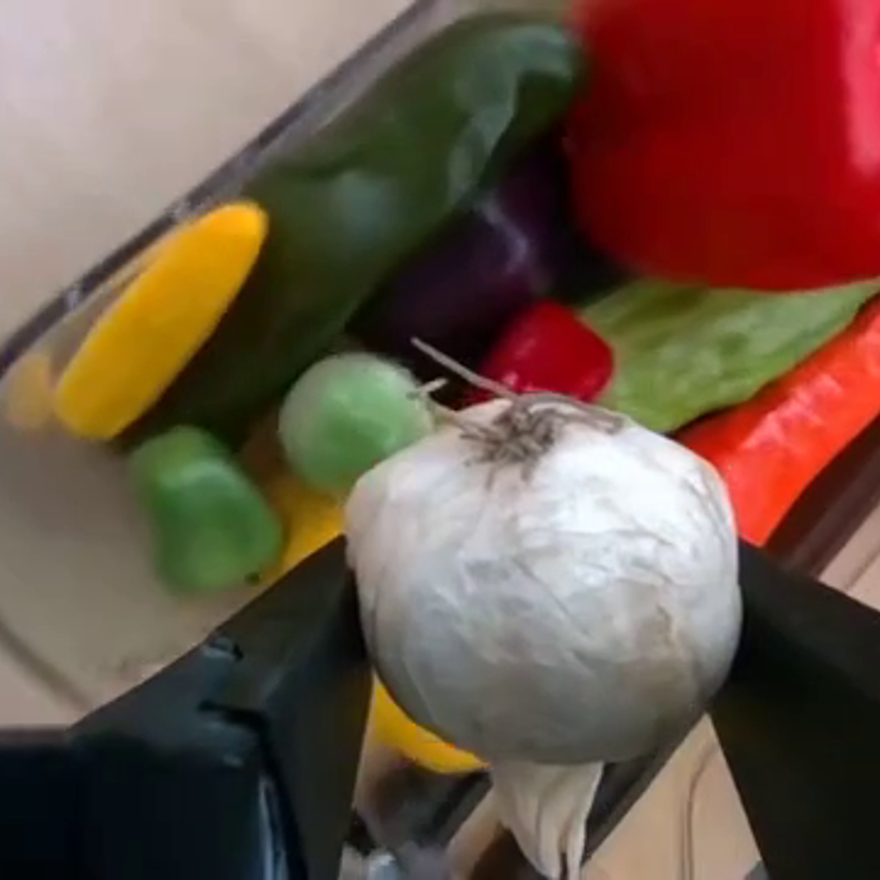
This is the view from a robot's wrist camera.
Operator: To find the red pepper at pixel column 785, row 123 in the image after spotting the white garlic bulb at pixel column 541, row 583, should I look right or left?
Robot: Right.
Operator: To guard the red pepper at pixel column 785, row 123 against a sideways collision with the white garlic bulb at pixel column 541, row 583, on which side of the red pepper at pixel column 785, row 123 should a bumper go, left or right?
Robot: Left.
